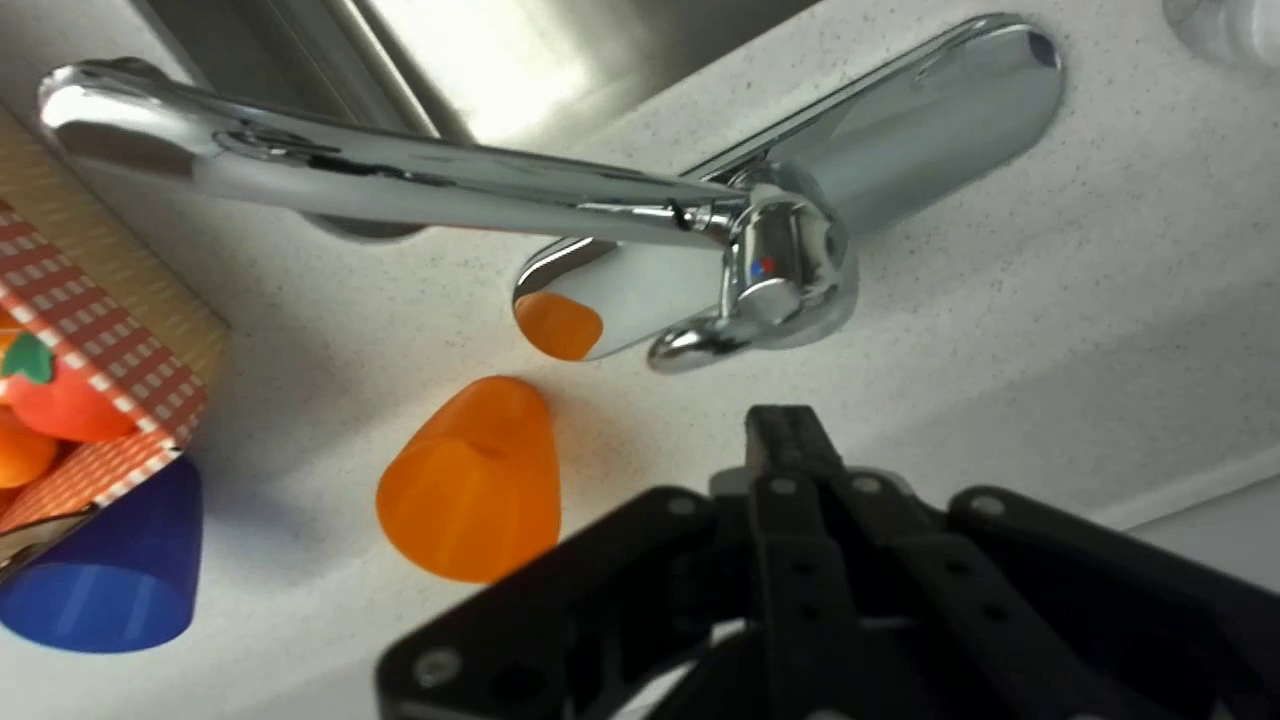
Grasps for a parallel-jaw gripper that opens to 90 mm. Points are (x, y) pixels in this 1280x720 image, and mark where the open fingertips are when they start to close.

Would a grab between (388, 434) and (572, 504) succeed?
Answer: Yes

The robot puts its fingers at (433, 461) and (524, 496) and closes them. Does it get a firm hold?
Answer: No

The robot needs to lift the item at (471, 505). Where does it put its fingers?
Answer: [[383, 447], [571, 510]]

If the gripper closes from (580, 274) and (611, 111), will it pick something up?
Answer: Yes

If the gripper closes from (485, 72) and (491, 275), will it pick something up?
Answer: Yes

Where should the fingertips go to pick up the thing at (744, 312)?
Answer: [[520, 258], [550, 111]]

